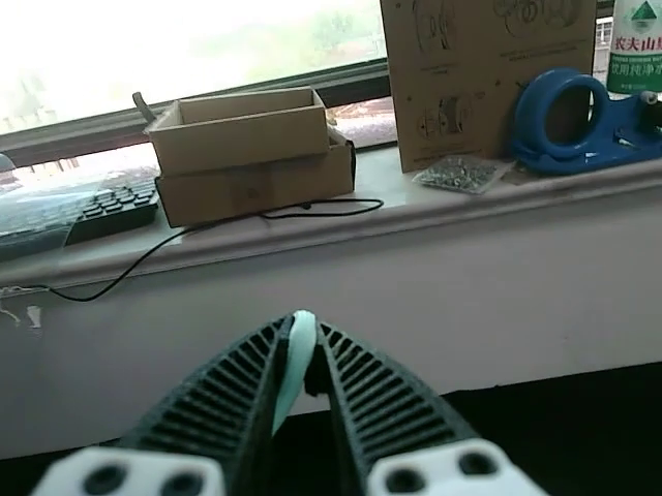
- Where along the depth axis is the spot at (521, 78), counting from the camera? A rough figure will do. Say it as you would aloud.
- Fifty centimetres.
- Of the two, the spot at (6, 49) and the green-labelled bottle @ (636, 47), which one is farther back?
- The spot at (6, 49).
- Does the spot at (494, 226) appear deeper in the image than the spot at (124, 92)?
- No.
- I'm trying to tell which is farther from the camera, the spot at (488, 228) or the spot at (35, 36).
- The spot at (35, 36).
